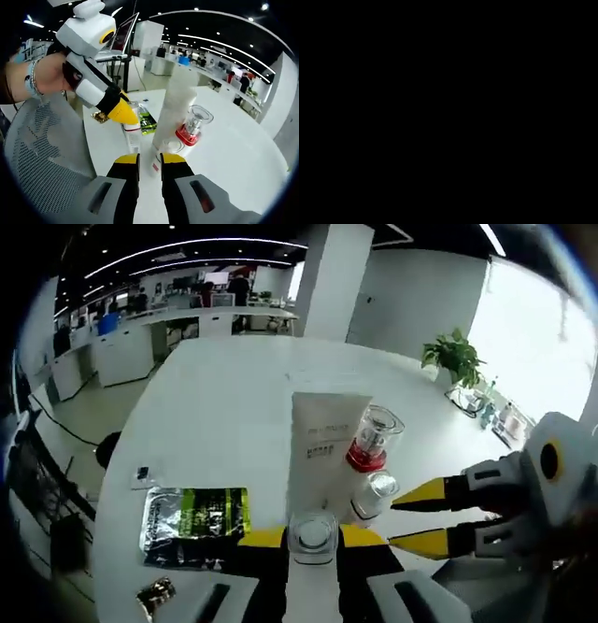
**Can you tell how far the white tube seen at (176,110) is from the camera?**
0.5 feet

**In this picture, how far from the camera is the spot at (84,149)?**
0.7 feet

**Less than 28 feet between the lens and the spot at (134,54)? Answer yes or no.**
yes

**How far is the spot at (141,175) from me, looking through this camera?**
0.6 feet

